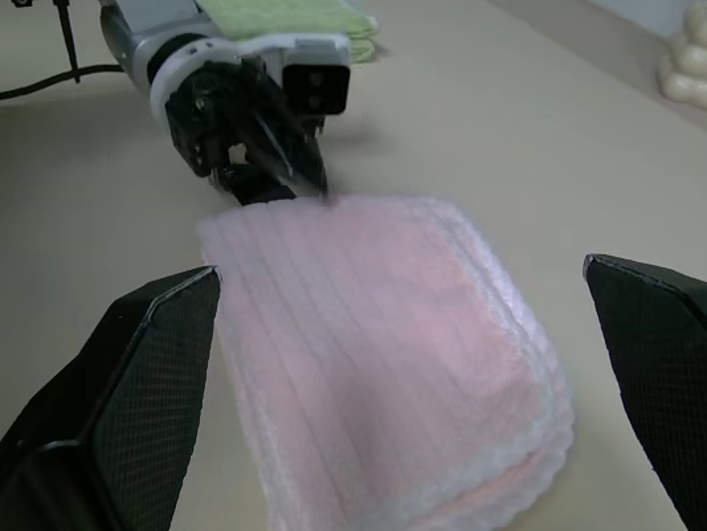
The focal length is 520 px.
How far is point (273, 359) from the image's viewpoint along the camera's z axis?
231 millimetres

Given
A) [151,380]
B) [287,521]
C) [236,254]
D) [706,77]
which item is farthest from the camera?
[706,77]

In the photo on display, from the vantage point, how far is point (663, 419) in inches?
2.99

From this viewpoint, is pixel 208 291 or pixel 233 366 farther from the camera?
pixel 233 366

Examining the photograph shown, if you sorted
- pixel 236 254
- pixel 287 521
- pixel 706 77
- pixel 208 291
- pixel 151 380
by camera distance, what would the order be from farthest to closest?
pixel 706 77, pixel 236 254, pixel 287 521, pixel 208 291, pixel 151 380

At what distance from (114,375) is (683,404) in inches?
2.93

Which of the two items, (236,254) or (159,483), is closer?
(159,483)

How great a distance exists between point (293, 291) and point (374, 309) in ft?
0.13

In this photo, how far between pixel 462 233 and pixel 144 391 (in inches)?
9.65

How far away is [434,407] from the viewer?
21.6 cm

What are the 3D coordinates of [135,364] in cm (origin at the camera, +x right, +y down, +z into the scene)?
(-2.7, 1.2, 6.5)

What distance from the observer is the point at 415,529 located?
0.611 feet

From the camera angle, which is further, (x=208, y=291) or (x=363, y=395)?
(x=363, y=395)

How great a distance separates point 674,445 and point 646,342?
15 mm

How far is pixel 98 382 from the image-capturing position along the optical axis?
61 mm

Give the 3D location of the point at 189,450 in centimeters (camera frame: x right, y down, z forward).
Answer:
(-2.5, 2.9, 8.2)

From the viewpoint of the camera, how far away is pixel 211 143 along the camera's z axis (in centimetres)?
26.6

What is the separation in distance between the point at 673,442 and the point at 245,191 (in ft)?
0.85

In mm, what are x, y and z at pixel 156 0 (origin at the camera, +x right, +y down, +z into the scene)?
(-112, -151, 290)

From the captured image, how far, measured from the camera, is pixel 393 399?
22.0 centimetres

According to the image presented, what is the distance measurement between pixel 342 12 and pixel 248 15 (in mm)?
94

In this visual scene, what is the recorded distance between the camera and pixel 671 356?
7.4cm

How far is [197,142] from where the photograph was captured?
263 mm
